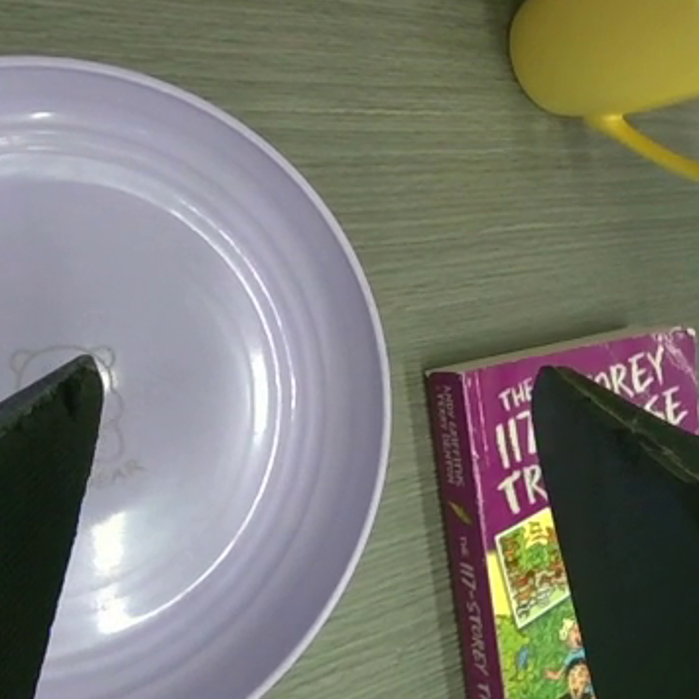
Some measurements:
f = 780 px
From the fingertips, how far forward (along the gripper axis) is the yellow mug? 16.6 centimeters or so.
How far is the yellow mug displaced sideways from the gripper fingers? Roughly 12.5 centimeters right.
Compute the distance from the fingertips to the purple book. Something like 21.7 centimeters.
